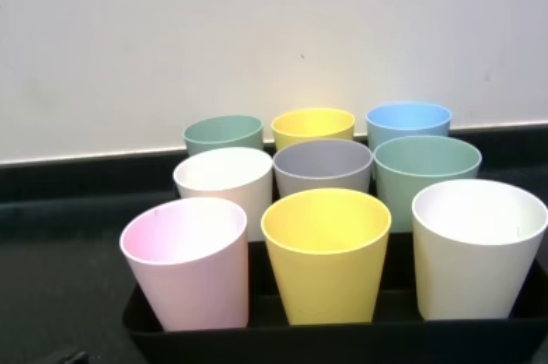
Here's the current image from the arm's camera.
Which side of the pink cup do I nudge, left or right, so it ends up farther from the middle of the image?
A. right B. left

A

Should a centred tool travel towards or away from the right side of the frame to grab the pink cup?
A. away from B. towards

A

